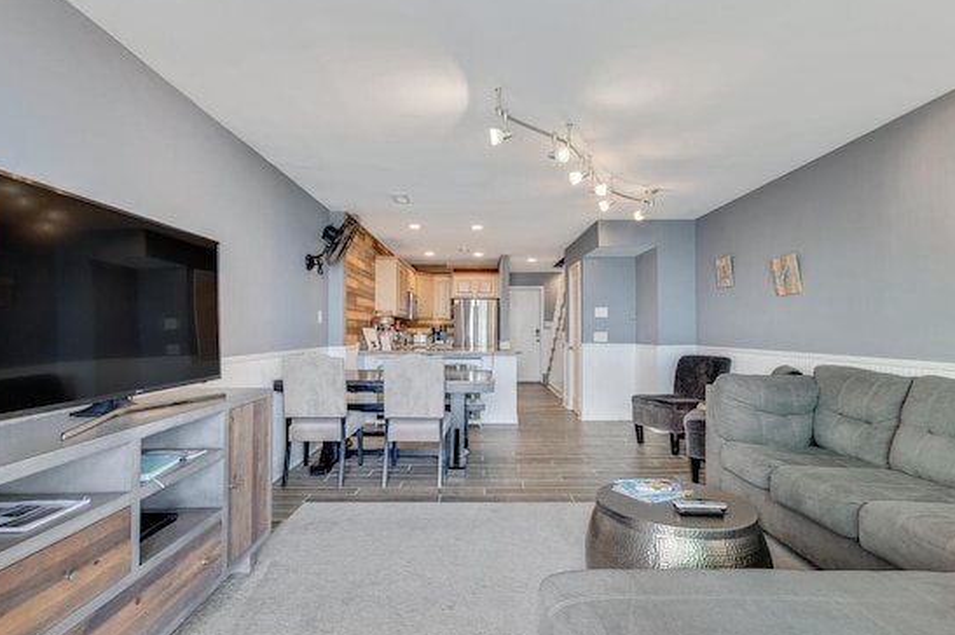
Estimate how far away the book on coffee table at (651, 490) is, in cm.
209.0
